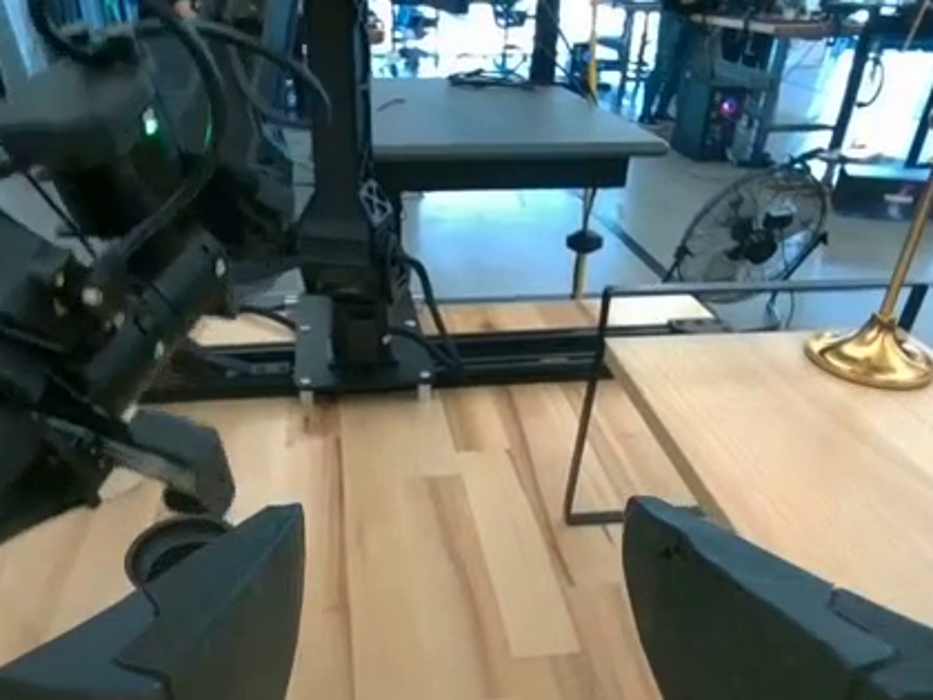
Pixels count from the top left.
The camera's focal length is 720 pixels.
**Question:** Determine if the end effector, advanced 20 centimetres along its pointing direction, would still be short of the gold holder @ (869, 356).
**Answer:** Yes

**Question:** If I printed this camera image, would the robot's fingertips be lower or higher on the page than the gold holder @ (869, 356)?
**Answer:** Lower

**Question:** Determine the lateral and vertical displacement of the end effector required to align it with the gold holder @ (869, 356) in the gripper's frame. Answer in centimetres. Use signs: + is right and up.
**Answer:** +25.4, -6.2

